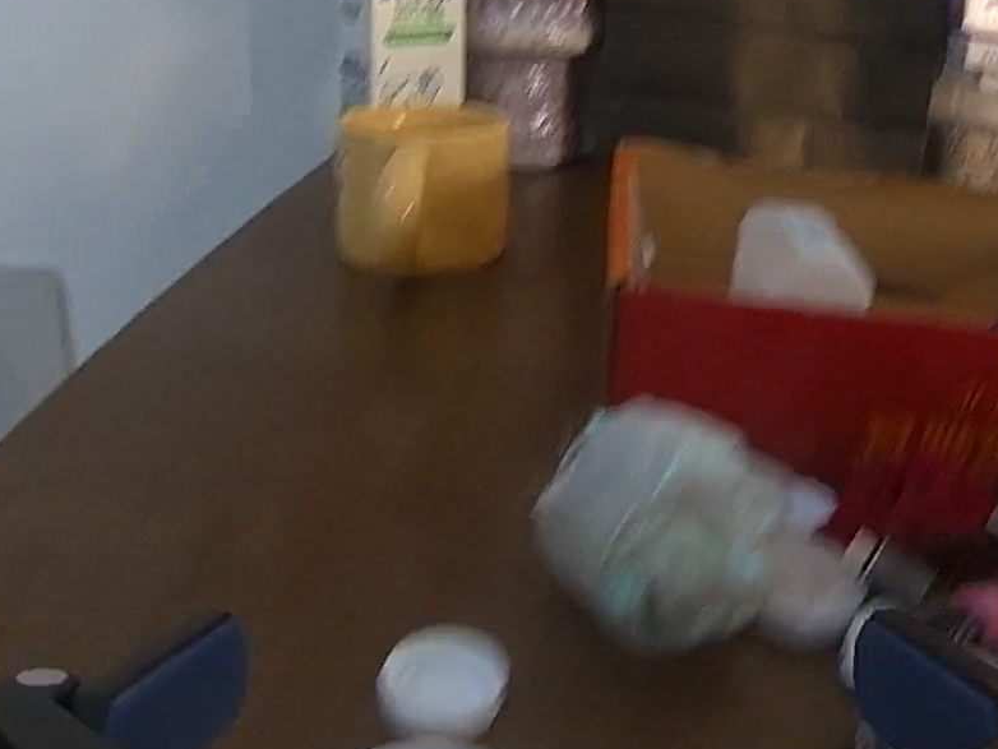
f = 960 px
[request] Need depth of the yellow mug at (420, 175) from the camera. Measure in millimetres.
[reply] 452
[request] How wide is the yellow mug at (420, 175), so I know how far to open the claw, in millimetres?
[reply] 93
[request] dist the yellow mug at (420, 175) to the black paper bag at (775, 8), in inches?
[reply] 14.3
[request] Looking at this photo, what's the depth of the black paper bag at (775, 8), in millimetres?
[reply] 666
